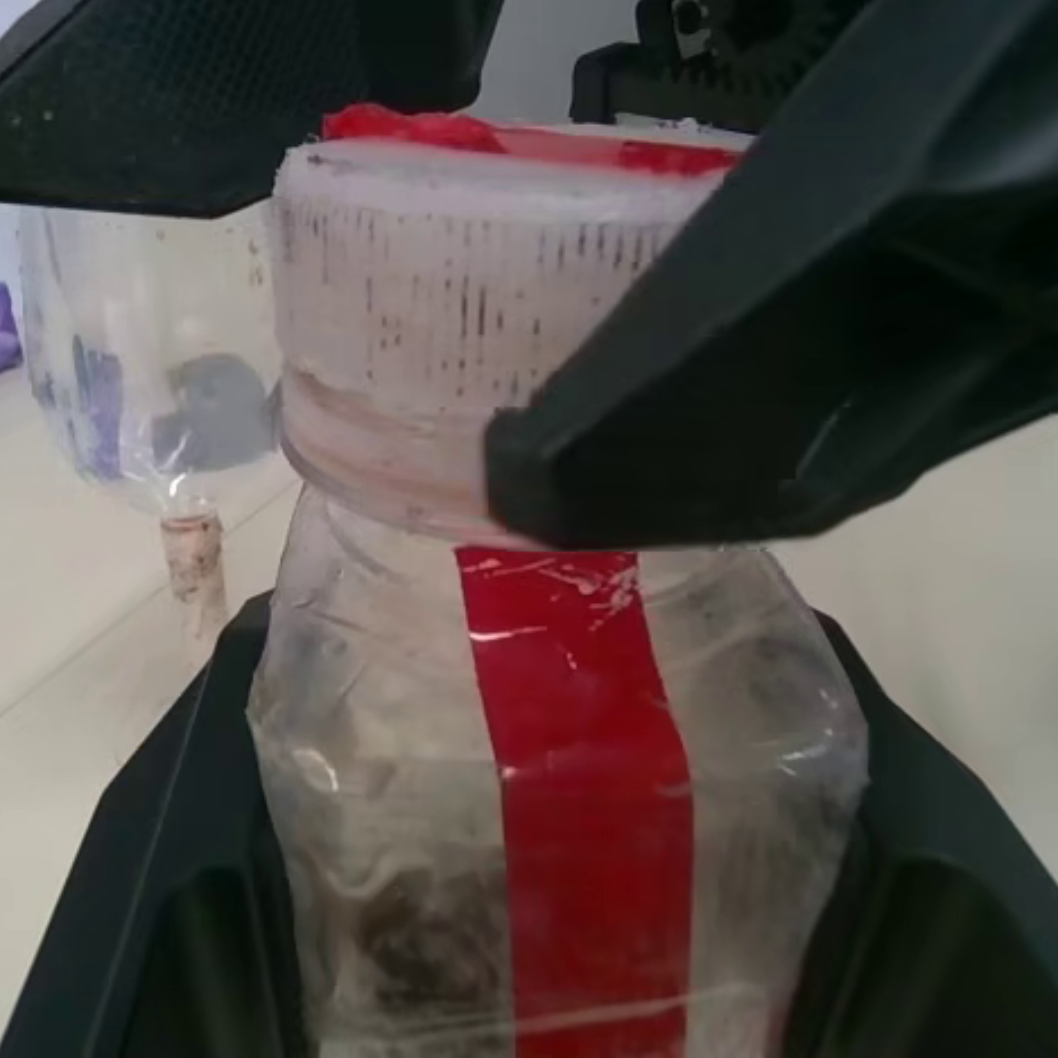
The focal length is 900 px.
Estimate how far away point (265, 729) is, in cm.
6.4
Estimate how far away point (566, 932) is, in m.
0.059
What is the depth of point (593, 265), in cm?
5.4
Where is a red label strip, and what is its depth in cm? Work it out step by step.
Pixel: (577, 708)
Opposite edges: (503, 810), (687, 788)
Size in pixels = √((687 - 503)² + (810 - 788)²) = 185 px
Physical size ≈ 1.2 cm
Distance = focal length × physical size / size in pixels = 900 × 1.2 / 185 = 5.8 cm
